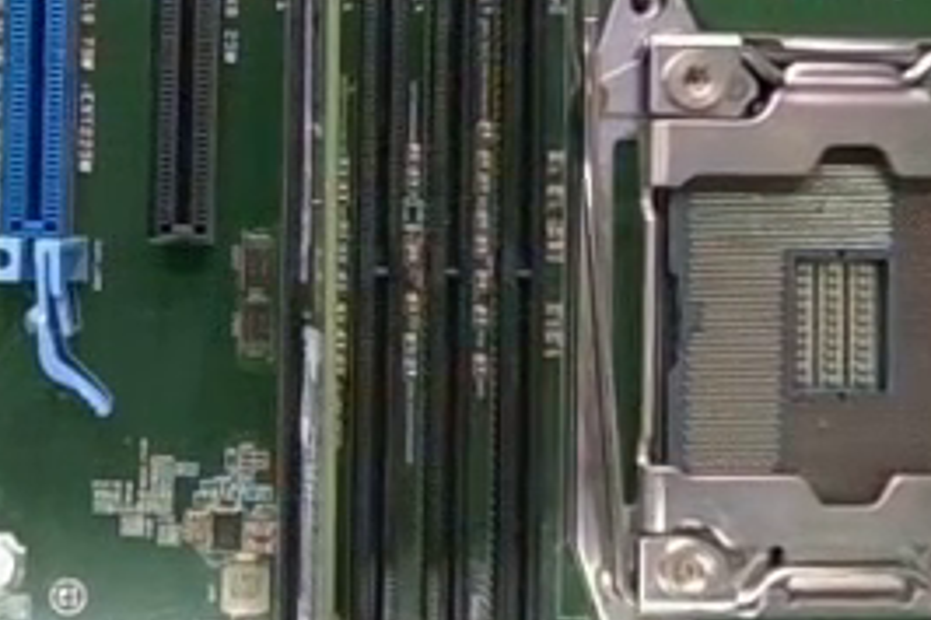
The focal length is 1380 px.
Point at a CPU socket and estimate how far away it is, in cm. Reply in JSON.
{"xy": [838, 317], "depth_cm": 20.2}
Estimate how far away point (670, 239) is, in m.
0.200
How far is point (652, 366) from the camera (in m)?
0.199
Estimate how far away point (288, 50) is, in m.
0.202
